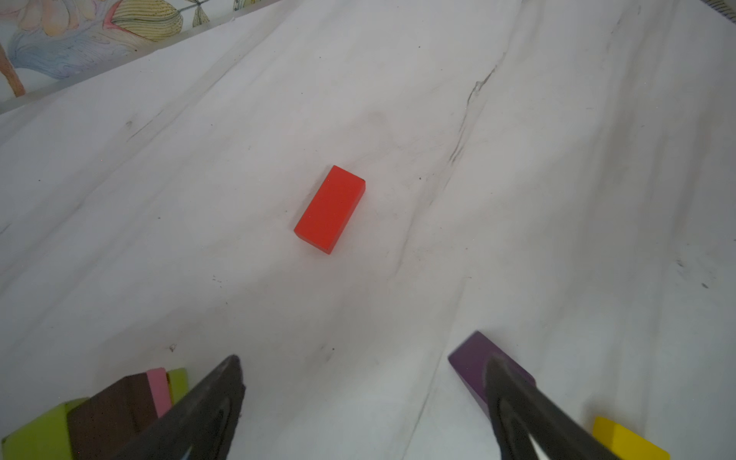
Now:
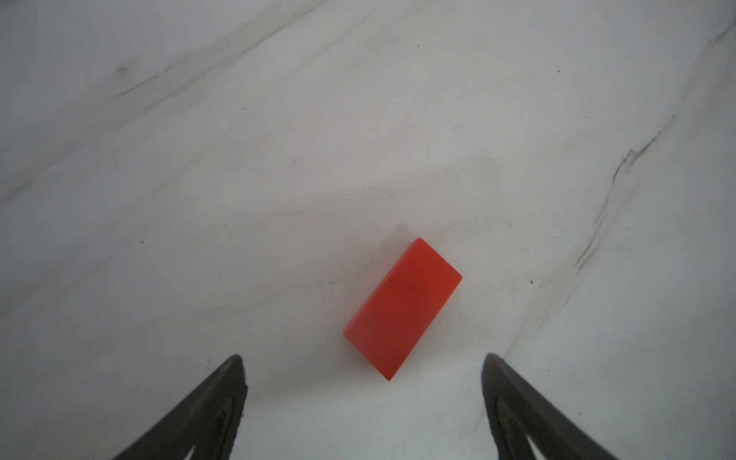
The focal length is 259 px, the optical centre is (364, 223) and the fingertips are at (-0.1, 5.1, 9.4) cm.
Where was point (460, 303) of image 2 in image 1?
[373, 202]
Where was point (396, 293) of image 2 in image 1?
[323, 199]
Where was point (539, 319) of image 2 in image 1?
[429, 199]
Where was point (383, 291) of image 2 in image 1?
[314, 200]
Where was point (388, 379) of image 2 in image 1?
[329, 253]
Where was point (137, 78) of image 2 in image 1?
[139, 125]
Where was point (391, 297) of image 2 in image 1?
[320, 203]
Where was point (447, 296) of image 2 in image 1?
[359, 195]
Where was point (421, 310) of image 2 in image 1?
[341, 205]
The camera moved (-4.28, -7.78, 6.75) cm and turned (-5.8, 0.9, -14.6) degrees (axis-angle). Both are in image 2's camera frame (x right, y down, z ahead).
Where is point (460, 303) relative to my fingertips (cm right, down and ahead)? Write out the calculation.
Match in image 1: (373, 202)
Lens distortion: small
With the camera's turn undone = (373, 202) rotated by (5.8, -0.9, 14.6) degrees = (377, 178)
Disparity in y = 178 - 303 = -125 px
Pixels from centre = 178 - 223 = -45 px
Depth = (focal length × move down - pixels from centre × move ahead) / disparity = (259 × (-7.78) - (-45) × 6.75) / (-125) = (-2015.02 - (-303.75)) / (-125) = -1711.27 / (-125) = 13.7 cm
Right of the camera ≈ 5.2 cm
Down from the camera ≈ 4.0 cm
From the fingertips = (right, down, depth) - fingertips = (5.2, 4.0, 13.7) - (-0.1, 5.1, 9.4) = (5.3, -1.1, 4.3) cm
Between the fingers? no
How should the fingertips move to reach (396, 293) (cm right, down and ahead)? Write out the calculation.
Match in image 1: (323, 199)
Lens distortion: small
With the camera's turn undone = (323, 199) rotated by (5.8, -0.9, 14.6) degrees = (329, 162)
Disparity in y = 162 - 293 = -131 px
Pixels from centre = 162 - 223 = -61 px
Depth = (focal length × move down - pixels from centre × move ahead) / disparity = (259 × (-7.78) - (-61) × 6.75) / (-131) = (-2015.02 - (-411.75)) / (-131) = -1603.27 / (-131) = 12.2 cm
Right of the camera ≈ 1.5 cm
Down from the camera ≈ 3.1 cm
From the fingertips = (right, down, depth) - fingertips = (1.5, 3.1, 12.2) - (-0.1, 5.1, 9.4) = (1.6, -2.0, 2.8) cm
Between the fingers? no
